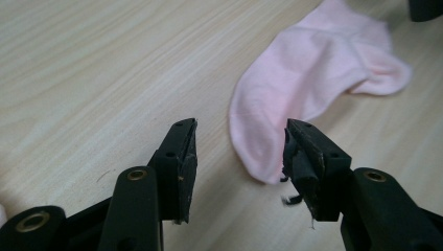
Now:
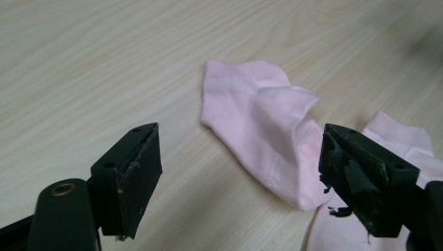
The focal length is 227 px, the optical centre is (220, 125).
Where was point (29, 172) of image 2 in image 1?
out of view
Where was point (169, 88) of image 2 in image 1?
[108, 28]
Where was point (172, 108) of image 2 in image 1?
[111, 47]
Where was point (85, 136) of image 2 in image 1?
[14, 80]
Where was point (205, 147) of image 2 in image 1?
[146, 83]
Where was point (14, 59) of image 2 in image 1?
out of view
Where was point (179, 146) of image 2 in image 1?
[117, 84]
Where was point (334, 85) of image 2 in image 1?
[295, 13]
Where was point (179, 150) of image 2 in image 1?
[117, 87]
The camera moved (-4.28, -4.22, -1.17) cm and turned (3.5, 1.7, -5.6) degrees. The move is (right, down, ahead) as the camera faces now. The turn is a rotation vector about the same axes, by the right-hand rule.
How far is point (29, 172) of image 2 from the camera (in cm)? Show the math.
Same point in image 1: out of view, so can't triangulate
Estimated depth ≈ 14.4 cm
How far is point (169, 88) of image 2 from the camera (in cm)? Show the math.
Same point in image 1: (108, 28)
Lens distortion: small
With the camera's turn undone = (108, 28) rotated by (-3.5, -1.7, 5.6) degrees = (112, 32)
Disparity in x = 112 - 169 = -57 px
Pixels from centre = 112 - 220 = -108 px
Depth = (focal length × move right - pixels from centre × move ahead) / disparity = (227 × (-4.28) - (-108) × (-1.17)) / (-57) = (-971.56 - 126.36) / (-57) = -1097.92 / (-57) = 19.3 cm
